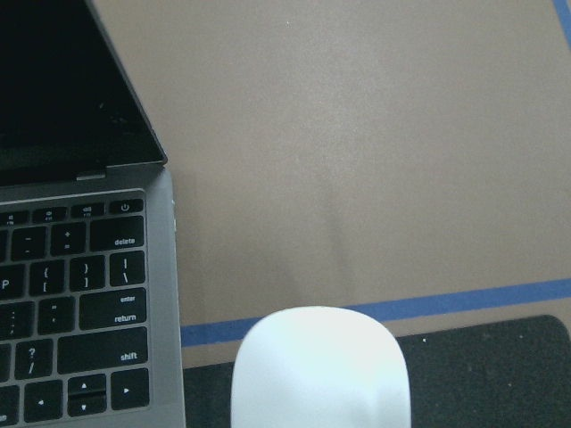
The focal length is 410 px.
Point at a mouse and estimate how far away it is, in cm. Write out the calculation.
Position in the image: (316, 366)
Opposite edges: (234, 366), (405, 366)
Apparent size = 405 − 234 = 171 px
Actual size ≈ 6.2 cm
Depth = focal length × actual size / apparent size = 410 × 6.2 / 171 = 14.9 cm
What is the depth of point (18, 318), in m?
0.196
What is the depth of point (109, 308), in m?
0.200
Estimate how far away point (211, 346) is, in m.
0.206
